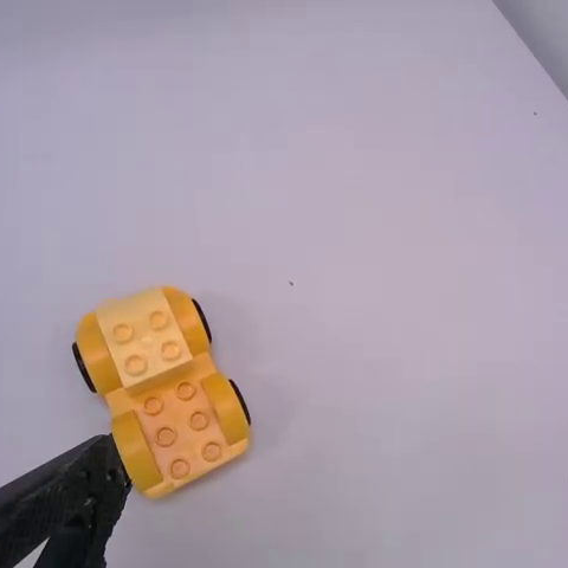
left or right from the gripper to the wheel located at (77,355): left
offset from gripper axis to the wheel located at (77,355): left by 4.9 inches / down by 1.9 inches
